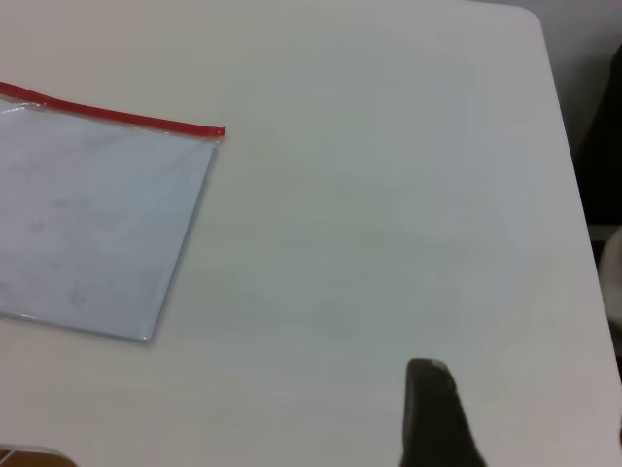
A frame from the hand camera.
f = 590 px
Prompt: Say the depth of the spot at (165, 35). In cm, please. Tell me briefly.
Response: From the viewpoint of this photo, the spot at (165, 35) is 67.0 centimeters away.

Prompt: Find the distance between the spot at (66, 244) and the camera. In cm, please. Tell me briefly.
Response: The spot at (66, 244) has a depth from the camera of 52.3 centimeters.

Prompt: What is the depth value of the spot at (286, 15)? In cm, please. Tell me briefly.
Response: The spot at (286, 15) lies at roughly 70.2 centimeters from the camera.

